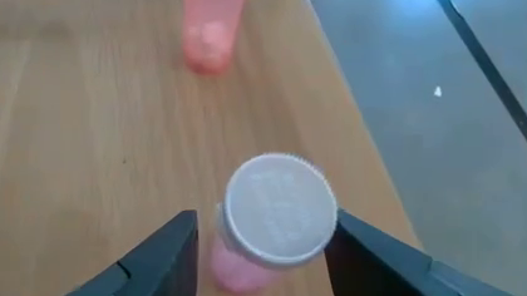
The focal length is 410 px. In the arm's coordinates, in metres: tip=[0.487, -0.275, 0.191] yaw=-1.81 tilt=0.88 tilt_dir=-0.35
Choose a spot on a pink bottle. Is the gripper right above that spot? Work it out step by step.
Pink bottle: pixel (267, 237)
Going straight down, the gripper lands at: (268, 224)
Offset right in the picture ≈ -0.004 m
Offset up in the picture ≈ -0.009 m
Picture right, in the arm's axes = (cos(yaw), sin(yaw)) = (cos(-1.81), sin(-1.81)) = (-0.237, -0.972)
Picture up, in the arm's axes = (-sin(yaw), cos(yaw)) = (0.972, -0.237)
Move = offset right × picture right + offset up × picture up = -0.004 × (-0.237, -0.972) + (-0.009) × (0.972, -0.237) = (-0.008, 0.006) m
New position = tip + move = (0.487, -0.275) + (-0.008, 0.006) = (0.479, -0.269) m
Distance to move = √((-0.008)² + 0.006²) = 0.010 m
Lined up (within 0.02 m)? 0.010 < 0.02, so yes
